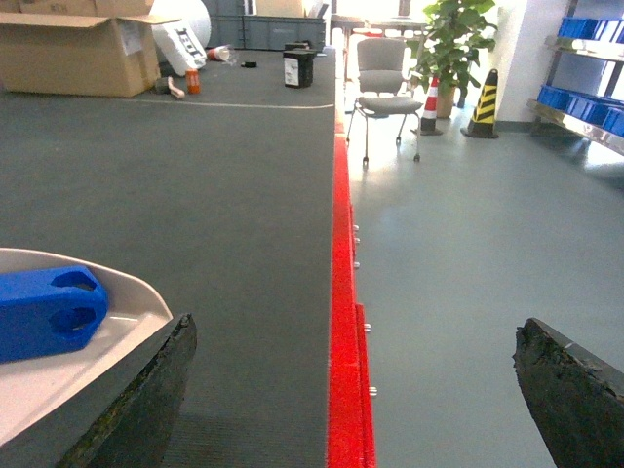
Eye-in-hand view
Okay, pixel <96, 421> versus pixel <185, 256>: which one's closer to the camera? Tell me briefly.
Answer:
Pixel <96, 421> is the nearer one.
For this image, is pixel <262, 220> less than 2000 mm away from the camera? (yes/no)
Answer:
Yes
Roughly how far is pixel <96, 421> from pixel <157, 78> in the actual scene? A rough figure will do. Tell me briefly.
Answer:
My estimate is 1751 mm.
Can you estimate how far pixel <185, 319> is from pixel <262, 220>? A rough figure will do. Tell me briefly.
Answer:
Somewhere around 556 mm.
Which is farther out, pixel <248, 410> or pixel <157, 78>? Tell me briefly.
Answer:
Pixel <157, 78> is more distant.
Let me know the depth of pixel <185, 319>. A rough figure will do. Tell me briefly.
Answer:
It's 95 mm away.
